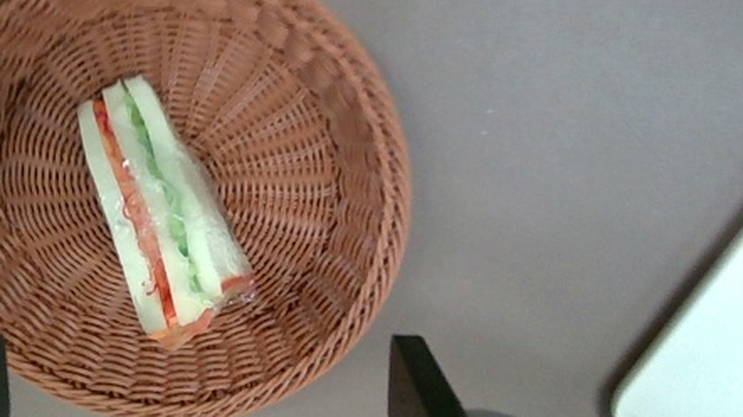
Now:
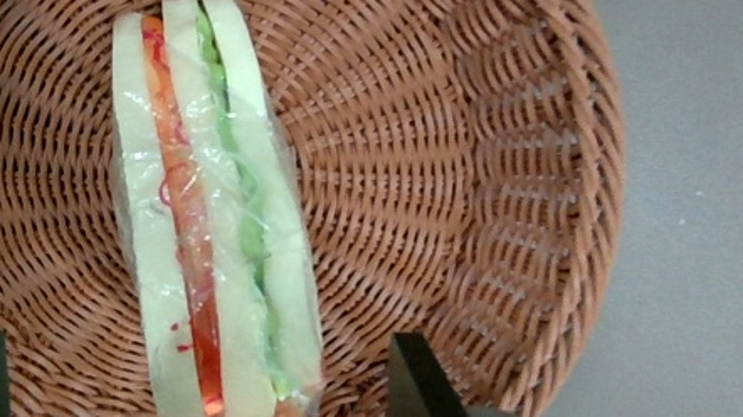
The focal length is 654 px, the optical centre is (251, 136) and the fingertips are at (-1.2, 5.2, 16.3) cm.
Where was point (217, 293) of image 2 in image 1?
[163, 260]
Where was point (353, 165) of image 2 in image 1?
[250, 156]
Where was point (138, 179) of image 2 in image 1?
[110, 207]
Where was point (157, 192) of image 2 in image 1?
[121, 212]
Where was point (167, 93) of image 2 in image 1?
[116, 151]
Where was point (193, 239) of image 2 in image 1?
[145, 235]
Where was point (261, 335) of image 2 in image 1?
[188, 277]
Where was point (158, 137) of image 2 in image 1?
[116, 179]
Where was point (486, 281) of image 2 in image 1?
[351, 235]
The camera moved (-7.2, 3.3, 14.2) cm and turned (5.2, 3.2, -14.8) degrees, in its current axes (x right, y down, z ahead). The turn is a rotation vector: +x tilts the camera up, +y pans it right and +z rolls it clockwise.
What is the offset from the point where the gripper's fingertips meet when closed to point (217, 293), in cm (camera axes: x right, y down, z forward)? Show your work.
In image 1: (163, 260)
Lens distortion: small
Corrected for the turn = (163, 260) rotated by (-5.2, -3.2, 14.8) degrees = (86, 291)
Parallax in x = 86 - 217 = -131 px
Pixels from centre = 86 - 251 = -165 px
Depth = (focal length · move right - pixels from centre · move ahead) / parallax = (654 · (-7.2) - (-165) · 14.2) / (-131) = (-4708.8 - (-2343)) / (-131) = -2365.8 / (-131) = 18.1 cm
Right of the camera = (x - centre x) · depth / focal length = (217 - 251) · 18.1 / 654 = -0.9 cm
Down from the camera = (y - centre y) · depth / focal length = (293 - 136) · 18.1 / 654 = 4.3 cm
From the fingertips = (right, down, depth) - fingertips = (-0.9, 4.3, 18.1) - (-1.2, 5.2, 16.3) = (0.3, -0.9, 1.8) cm
Is that point where the fingertips would close? no
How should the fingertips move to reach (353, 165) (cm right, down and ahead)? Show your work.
In image 1: (250, 156)
Lens distortion: small
Corrected for the turn = (250, 156) rotated by (-5.2, -3.2, 14.8) degrees = (201, 210)
Parallax in x = 201 - 353 = -152 px
Pixels from centre = 201 - 251 = -50 px
Depth = (focal length · move right - pixels from centre · move ahead) / parallax = (654 · (-7.2) - (-50) · 14.2) / (-152) = (-4708.8 - (-710)) / (-152) = -3998.8 / (-152) = 26.3 cm
Right of the camera = (x - centre x) · depth / focal length = (353 - 251) · 26.3 / 654 = 4.1 cm
Down from the camera = (y - centre y) · depth / focal length = (165 - 136) · 26.3 / 654 = 1.2 cm
From the fingertips = (right, down, depth) - fingertips = (4.1, 1.2, 26.3) - (-1.2, 5.2, 16.3) = (5.3, -4.0, 10.0) cm
Is that point where the fingertips would close? no
